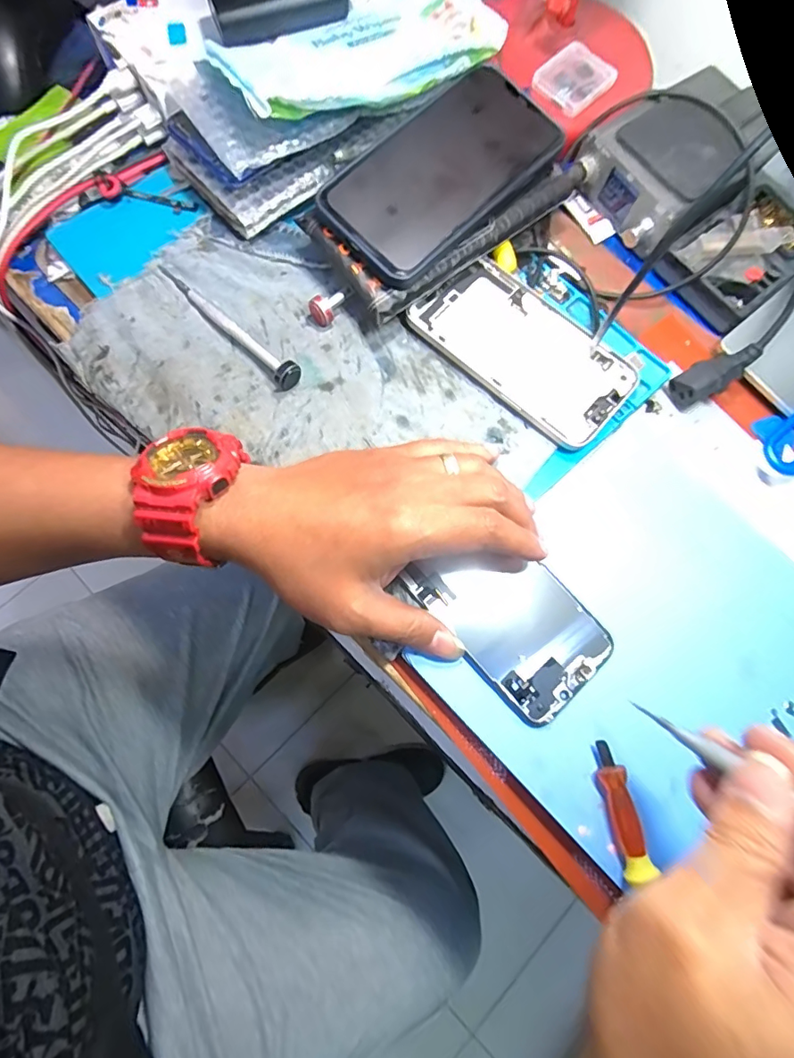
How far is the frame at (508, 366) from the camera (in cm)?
32.0
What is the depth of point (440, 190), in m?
0.312
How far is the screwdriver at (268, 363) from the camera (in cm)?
31.5
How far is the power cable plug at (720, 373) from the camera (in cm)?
32.0
